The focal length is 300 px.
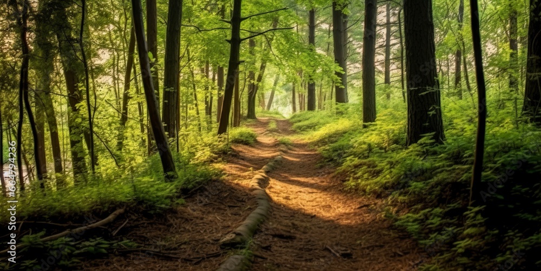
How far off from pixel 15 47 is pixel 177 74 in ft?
14.9

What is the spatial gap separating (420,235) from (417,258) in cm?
49

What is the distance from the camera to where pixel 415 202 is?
195 inches

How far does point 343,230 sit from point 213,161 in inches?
224

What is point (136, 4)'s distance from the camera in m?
6.29

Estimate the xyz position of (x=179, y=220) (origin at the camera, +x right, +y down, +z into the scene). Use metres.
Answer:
(-1.59, 1.49, 5.24)

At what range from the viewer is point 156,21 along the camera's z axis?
387 inches

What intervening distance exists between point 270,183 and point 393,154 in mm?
3232

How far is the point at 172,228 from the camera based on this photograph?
16.2ft

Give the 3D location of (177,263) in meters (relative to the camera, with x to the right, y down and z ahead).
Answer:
(-1.18, 1.62, 3.80)

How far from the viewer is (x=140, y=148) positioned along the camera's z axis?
44.2 ft

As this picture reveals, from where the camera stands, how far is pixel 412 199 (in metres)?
5.04

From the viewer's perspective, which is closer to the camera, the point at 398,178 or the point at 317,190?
the point at 398,178

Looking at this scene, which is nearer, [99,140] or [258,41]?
[99,140]

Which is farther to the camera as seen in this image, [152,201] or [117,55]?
[117,55]

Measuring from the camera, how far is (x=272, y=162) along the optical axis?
10.2 m

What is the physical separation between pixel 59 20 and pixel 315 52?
29.5 ft

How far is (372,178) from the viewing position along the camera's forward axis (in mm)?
6793

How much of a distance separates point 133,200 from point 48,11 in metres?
6.65

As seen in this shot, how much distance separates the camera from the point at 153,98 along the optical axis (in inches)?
266

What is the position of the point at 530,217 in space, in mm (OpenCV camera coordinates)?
(2678, 844, 3088)

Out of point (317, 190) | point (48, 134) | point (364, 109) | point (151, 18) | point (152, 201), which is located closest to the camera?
point (152, 201)

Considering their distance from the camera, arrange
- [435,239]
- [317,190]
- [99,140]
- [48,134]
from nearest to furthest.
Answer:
[435,239], [317,190], [99,140], [48,134]
